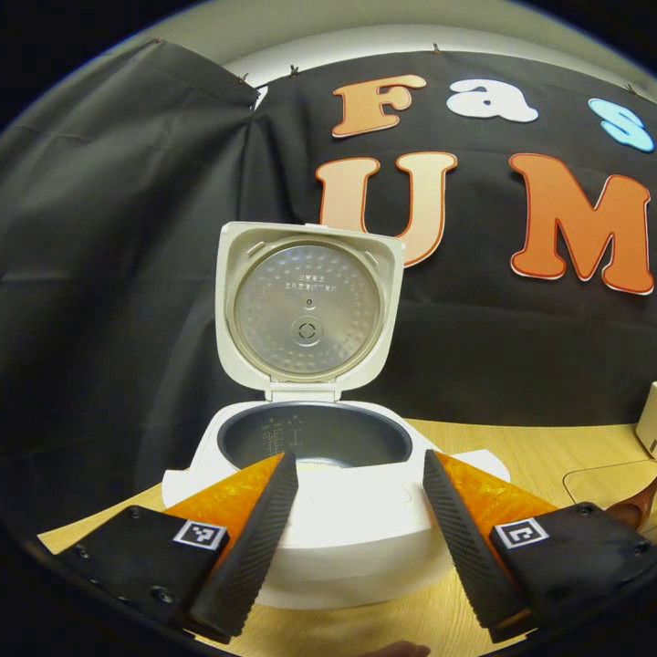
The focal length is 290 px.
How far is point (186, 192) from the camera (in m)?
0.583
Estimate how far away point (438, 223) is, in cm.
53.4
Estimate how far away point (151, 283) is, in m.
0.541
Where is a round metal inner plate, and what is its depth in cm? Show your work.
Pixel: (307, 302)
Edge pixels: (235, 332), (377, 288)
Size in pixels = sqrt((377 - 235)^2 + (332 - 288)^2) = 149 px
Real size: about 19.5 cm
Depth = focal length * real size / size in pixels = 290 * 19.5 / 149 = 38.0 cm
